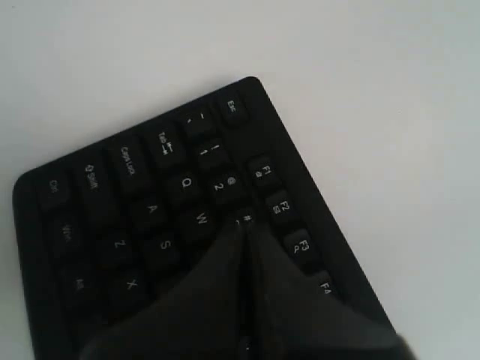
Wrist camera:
the keyboard at (118, 217) distance (gripper tips) (inches) = 3.1
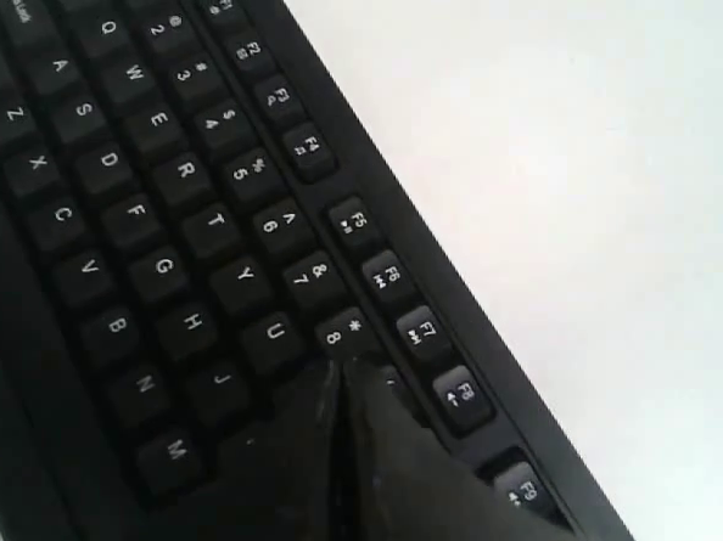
the keyboard at (180, 224) distance (gripper tips) (inches) = 3.5
